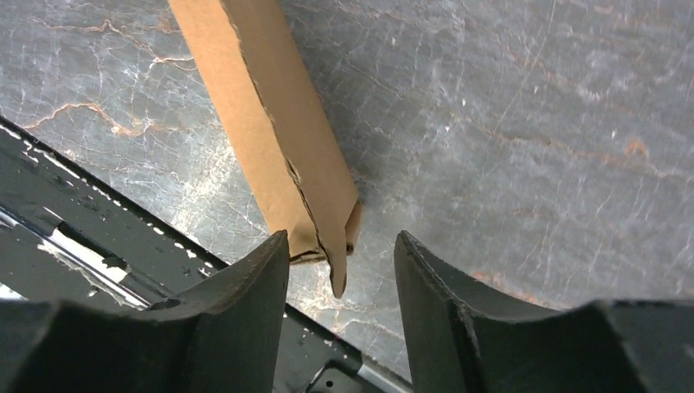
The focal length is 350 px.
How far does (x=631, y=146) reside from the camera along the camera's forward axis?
0.922ft

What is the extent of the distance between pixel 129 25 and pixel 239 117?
21.2cm

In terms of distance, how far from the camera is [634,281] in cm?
29.2

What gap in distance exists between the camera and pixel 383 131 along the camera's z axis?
11.13 inches

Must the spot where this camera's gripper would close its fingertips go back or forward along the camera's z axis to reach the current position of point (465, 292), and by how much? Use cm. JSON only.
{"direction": "back", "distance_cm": 6.7}

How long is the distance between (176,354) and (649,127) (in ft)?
1.18

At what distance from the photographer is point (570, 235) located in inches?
11.36

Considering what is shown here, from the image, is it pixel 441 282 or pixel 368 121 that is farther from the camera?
pixel 368 121

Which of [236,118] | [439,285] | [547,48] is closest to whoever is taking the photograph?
[439,285]

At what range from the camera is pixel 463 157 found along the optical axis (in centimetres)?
28.4

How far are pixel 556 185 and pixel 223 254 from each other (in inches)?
10.98

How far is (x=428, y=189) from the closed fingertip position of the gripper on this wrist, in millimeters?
155

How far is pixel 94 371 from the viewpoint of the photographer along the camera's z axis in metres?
0.04

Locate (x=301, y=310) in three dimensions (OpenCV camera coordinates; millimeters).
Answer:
(-37, 95, 298)

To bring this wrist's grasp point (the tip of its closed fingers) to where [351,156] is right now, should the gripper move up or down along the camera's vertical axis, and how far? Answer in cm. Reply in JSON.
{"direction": "up", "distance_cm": 5.0}

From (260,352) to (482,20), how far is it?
28.5 centimetres

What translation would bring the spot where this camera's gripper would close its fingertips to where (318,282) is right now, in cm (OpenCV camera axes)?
(-2.1, 5.4, 14.7)

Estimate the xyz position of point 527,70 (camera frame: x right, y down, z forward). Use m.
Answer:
(0.143, -0.100, 0.276)

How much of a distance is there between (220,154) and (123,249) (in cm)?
11.6

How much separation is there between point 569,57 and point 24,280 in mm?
481

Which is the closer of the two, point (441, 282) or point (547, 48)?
point (441, 282)

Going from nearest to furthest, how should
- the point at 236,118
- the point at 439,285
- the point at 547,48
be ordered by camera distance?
the point at 439,285 < the point at 236,118 < the point at 547,48

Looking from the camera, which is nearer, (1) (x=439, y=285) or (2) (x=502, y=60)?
(1) (x=439, y=285)

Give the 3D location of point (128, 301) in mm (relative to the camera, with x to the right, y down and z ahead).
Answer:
(-183, 88, 298)

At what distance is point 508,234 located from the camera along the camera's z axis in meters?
0.29

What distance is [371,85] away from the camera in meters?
0.28

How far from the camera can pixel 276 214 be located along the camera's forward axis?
152mm
